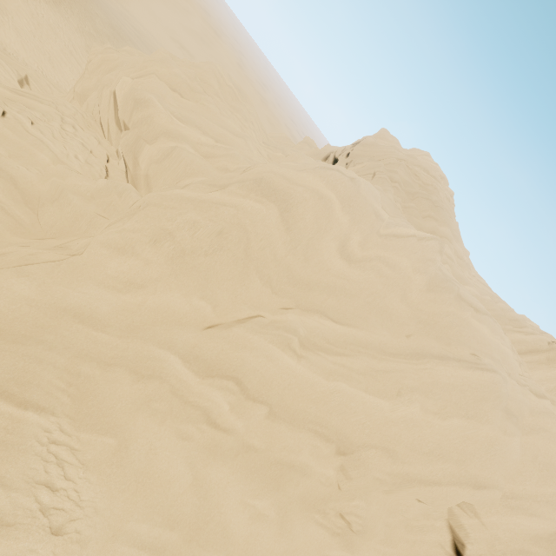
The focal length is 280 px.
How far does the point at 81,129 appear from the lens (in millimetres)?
13719

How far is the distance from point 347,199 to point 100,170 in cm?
1188

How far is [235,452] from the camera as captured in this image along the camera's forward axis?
687 centimetres

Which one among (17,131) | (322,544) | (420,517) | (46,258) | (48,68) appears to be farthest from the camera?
(48,68)

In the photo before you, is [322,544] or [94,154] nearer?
[322,544]

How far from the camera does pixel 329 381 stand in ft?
25.7

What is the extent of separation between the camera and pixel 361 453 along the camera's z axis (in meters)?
8.09

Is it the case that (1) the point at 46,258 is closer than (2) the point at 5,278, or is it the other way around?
(2) the point at 5,278

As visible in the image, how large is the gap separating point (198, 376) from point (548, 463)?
1147cm

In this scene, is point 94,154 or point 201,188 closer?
point 201,188

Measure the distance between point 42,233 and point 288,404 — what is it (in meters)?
11.6

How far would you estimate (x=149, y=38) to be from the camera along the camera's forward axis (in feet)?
235

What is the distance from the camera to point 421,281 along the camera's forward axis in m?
9.32

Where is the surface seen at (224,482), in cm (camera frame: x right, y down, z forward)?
(-127, 486, 661)

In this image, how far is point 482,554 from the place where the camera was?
8359mm

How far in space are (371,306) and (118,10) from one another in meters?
92.7

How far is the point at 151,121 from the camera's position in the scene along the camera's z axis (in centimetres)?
1145

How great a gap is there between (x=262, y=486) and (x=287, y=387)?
2450 mm

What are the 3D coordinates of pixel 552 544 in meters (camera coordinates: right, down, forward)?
(8.28, 8.04, 8.40)

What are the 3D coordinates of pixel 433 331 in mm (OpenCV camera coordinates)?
(5355, 1835, 9547)

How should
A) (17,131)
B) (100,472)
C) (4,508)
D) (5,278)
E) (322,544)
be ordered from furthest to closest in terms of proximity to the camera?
(17,131)
(322,544)
(5,278)
(100,472)
(4,508)

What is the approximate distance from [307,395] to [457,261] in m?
12.8

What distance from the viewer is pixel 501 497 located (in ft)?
28.6
